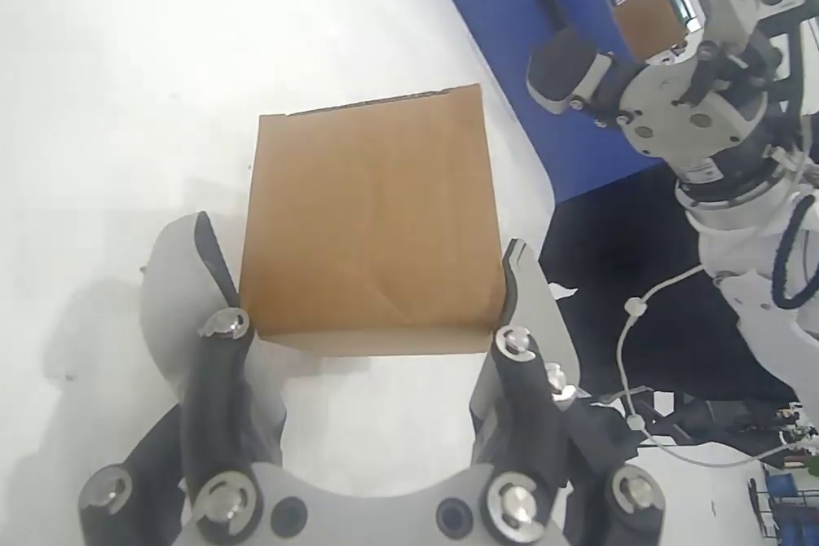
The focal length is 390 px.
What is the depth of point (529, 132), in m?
0.548
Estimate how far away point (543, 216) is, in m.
0.500
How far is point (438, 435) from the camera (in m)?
0.240
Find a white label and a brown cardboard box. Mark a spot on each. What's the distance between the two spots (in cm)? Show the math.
White label: at (701, 174), depth ≈ 24.9 cm
Brown cardboard box: at (371, 248), depth ≈ 10.9 cm
Offset in the image plane ≈ 22.2 cm
Depth offset = 24.9 - 10.9 = 14.0 cm
Total distance = sqrt(offset in the image plane^2 + depth offset^2) = sqrt(22.2^2 + 14.0^2) = 26.2 cm
